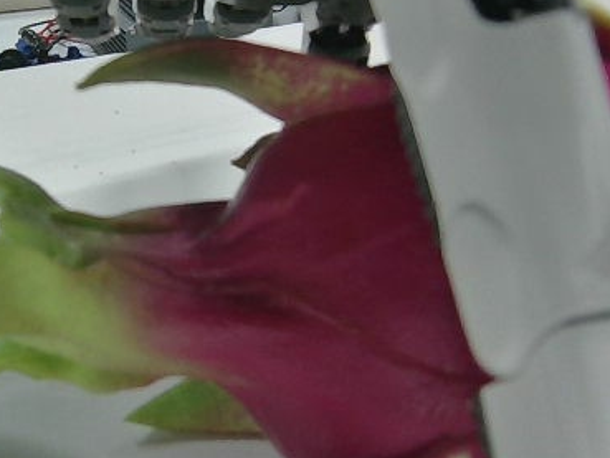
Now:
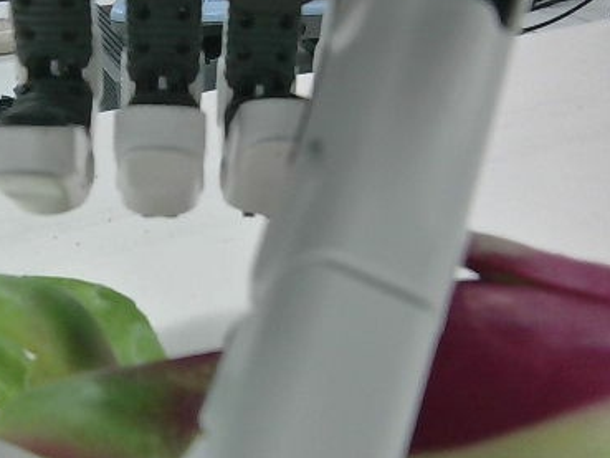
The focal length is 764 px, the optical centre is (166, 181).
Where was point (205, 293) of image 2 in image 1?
hidden
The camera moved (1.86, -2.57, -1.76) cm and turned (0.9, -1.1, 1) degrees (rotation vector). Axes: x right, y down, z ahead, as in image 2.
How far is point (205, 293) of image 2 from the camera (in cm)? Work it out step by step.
Match in image 1: hidden, so can't triangulate
Depth by eye ≈ 30.5 cm
